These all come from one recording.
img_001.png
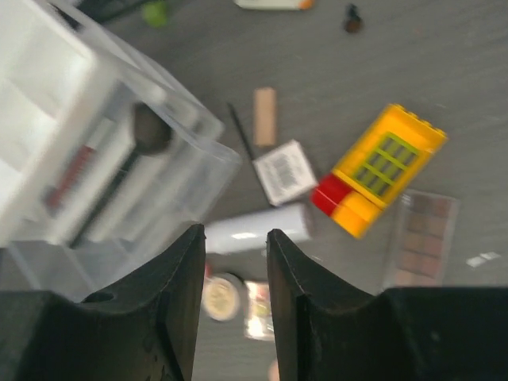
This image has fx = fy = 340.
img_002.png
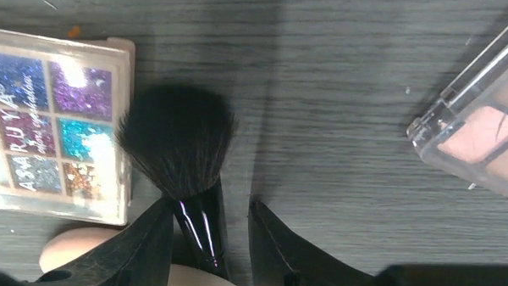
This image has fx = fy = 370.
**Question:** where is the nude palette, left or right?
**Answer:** Left.

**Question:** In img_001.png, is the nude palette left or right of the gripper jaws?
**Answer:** Right.

